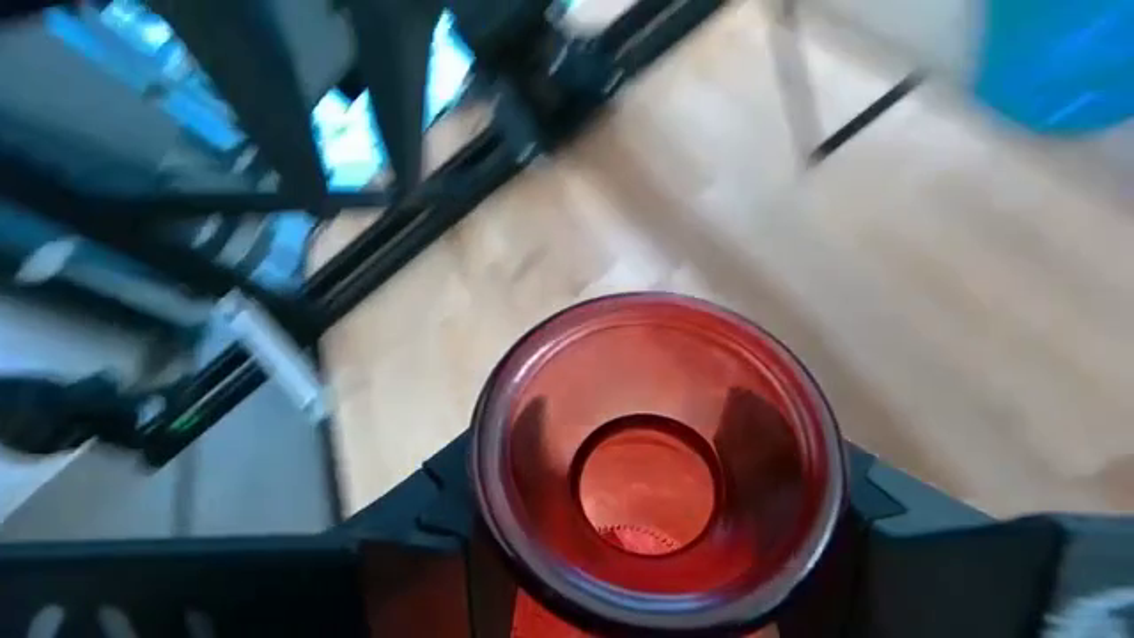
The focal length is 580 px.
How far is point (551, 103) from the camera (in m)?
0.555
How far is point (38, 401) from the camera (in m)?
0.565
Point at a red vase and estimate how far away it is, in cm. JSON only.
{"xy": [660, 481], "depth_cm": 8.9}
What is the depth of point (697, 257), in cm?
44.1
